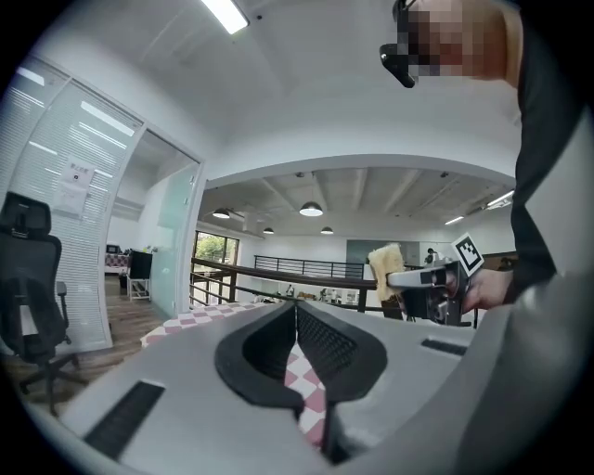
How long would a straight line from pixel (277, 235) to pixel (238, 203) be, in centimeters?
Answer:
~221.5 cm
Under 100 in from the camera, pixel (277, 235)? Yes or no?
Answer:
No
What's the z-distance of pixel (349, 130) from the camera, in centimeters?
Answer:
I'd say 115.1 cm.
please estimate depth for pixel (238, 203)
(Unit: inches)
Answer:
Estimated at 198.0 in.
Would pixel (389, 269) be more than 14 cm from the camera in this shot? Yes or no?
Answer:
Yes
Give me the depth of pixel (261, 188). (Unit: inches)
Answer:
The depth is 165.3 in.
